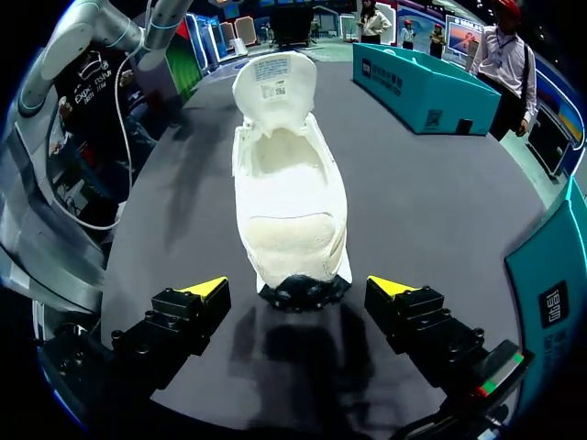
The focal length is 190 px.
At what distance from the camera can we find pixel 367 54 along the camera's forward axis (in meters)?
0.38

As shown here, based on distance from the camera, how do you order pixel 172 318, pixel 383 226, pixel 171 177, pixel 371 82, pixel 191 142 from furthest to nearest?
1. pixel 371 82
2. pixel 191 142
3. pixel 171 177
4. pixel 383 226
5. pixel 172 318

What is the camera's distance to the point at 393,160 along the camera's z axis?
0.906 ft

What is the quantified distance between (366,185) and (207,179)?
24.7cm

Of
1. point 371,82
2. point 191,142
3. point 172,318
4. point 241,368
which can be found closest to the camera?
point 172,318

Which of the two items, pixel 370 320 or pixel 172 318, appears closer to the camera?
pixel 172 318

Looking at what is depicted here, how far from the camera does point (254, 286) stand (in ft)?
0.62

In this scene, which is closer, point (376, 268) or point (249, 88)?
point (249, 88)

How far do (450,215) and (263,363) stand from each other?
287 mm

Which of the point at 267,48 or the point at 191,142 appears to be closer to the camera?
the point at 191,142

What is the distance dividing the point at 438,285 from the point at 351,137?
0.901ft

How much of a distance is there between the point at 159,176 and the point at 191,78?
212.06 inches

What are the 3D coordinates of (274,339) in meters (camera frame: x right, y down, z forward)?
(-0.021, 0.123, 0.155)

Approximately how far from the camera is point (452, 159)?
0.885 feet

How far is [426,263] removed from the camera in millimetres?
178

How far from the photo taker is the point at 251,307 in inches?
6.91

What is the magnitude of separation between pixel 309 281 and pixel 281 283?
1.7cm

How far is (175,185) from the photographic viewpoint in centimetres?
30.0

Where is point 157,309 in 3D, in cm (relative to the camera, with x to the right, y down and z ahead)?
(-6.5, 4.6, 6.4)

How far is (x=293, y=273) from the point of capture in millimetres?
109

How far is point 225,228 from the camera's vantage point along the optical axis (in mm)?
235

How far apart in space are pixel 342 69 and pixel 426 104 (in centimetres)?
54.0

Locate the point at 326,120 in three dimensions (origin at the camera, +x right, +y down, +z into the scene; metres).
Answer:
(0.059, -0.183, 0.363)
